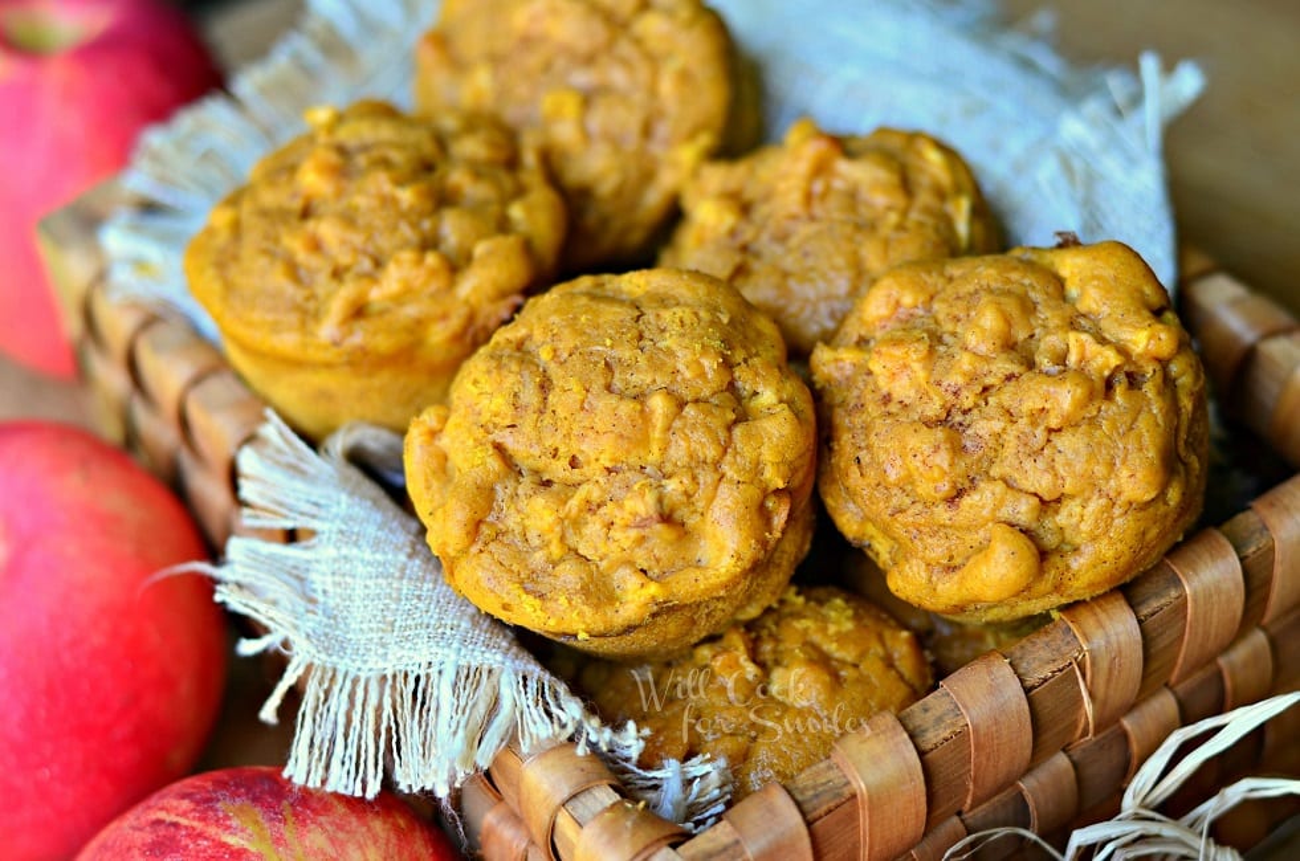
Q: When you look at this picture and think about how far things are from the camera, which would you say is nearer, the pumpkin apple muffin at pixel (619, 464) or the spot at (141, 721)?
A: pumpkin apple muffin at pixel (619, 464)
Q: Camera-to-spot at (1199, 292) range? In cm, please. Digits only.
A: 38.7
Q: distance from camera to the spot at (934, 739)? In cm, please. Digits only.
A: 30.6
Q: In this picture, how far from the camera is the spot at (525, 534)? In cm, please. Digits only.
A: 31.8
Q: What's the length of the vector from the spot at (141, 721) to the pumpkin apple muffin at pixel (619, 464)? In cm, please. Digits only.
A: 12.5
